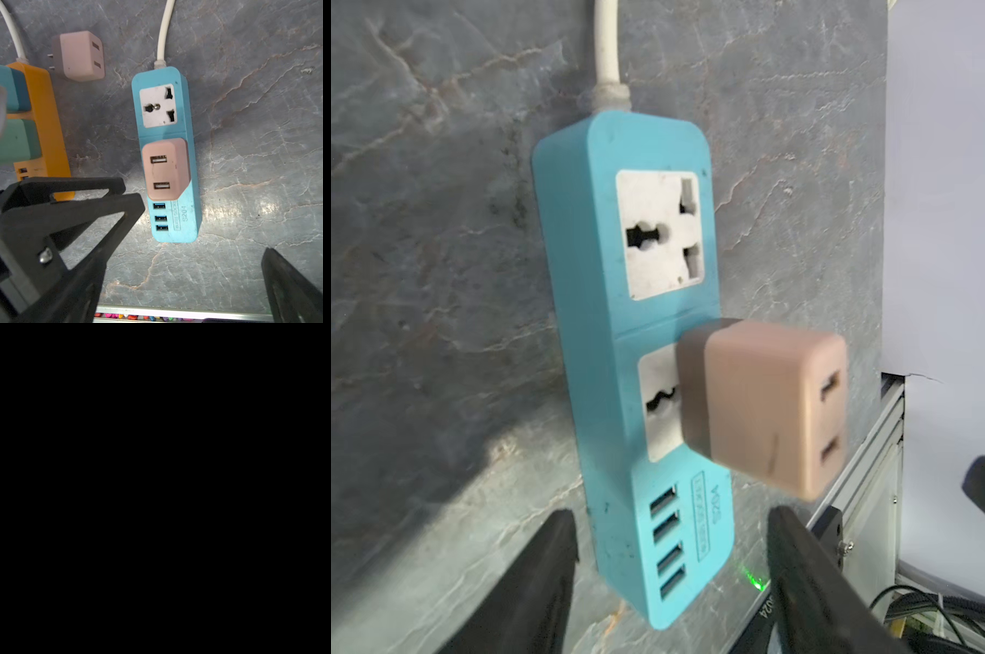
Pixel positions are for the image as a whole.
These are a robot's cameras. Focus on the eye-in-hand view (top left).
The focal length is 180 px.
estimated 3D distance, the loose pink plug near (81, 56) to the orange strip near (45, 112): 8.1 cm
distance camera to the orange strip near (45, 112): 23.2 cm
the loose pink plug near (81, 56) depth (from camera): 19.4 cm
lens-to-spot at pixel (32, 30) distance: 24.1 cm
